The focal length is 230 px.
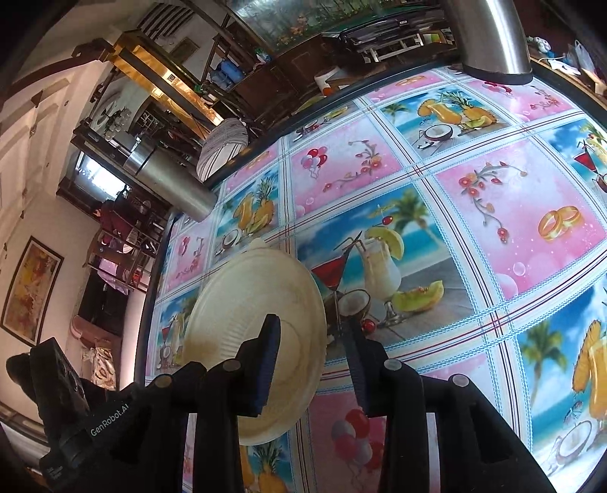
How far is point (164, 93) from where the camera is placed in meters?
2.001

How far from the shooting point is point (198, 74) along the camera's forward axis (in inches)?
86.78

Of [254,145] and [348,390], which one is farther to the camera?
[254,145]

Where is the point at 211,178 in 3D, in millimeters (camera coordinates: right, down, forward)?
(-222, -186, 471)

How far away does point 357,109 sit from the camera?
0.287m

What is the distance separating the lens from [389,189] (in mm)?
198

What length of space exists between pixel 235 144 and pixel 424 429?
137.9 centimetres

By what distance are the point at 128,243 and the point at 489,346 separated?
9.375 ft

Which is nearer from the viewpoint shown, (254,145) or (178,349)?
(178,349)

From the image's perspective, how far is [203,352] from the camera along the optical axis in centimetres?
18.4

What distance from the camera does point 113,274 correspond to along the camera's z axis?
179.7cm

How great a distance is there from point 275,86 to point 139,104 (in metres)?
4.252

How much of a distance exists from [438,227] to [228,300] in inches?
7.24

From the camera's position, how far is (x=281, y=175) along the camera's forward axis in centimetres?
31.0

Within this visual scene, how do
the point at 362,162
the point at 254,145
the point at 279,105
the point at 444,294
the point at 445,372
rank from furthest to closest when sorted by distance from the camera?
1. the point at 279,105
2. the point at 254,145
3. the point at 362,162
4. the point at 444,294
5. the point at 445,372

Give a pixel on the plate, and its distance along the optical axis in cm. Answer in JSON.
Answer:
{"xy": [247, 311], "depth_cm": 19.4}

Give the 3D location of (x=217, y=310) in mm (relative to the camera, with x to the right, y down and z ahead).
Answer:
(-83, 45, 196)

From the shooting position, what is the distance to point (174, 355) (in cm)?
27.0
